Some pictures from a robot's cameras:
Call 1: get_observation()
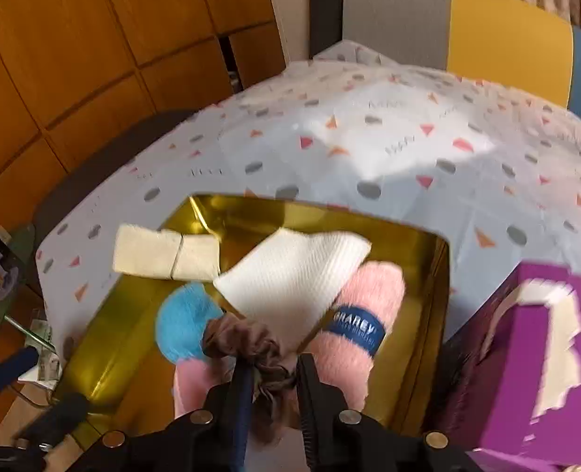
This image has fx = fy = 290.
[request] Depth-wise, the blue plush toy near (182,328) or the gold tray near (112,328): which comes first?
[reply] The blue plush toy
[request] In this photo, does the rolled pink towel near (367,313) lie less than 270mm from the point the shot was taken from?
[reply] Yes
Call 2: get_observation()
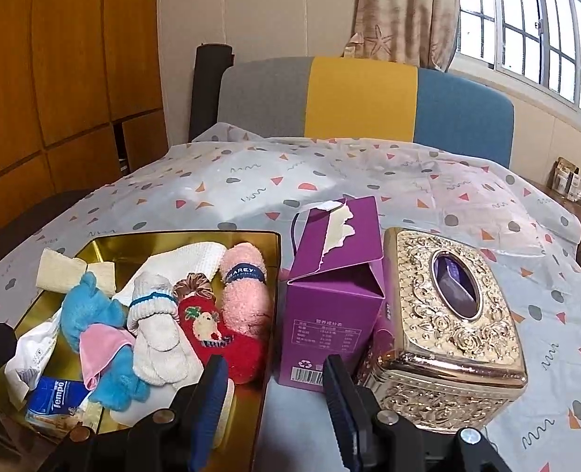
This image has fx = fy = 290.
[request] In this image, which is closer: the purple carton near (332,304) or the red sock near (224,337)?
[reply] The purple carton
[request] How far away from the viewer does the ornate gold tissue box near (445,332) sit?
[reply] 153mm
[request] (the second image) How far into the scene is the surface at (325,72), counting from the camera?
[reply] 917mm
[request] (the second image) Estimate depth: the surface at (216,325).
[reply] 235mm
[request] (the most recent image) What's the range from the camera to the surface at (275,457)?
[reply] 165mm
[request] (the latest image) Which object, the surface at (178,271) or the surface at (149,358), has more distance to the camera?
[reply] The surface at (178,271)
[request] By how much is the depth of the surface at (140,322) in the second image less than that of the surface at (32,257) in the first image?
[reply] 225mm
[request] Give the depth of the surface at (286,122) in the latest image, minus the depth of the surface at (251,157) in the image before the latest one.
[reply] 560mm
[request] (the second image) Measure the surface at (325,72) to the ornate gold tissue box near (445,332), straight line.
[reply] 1005mm
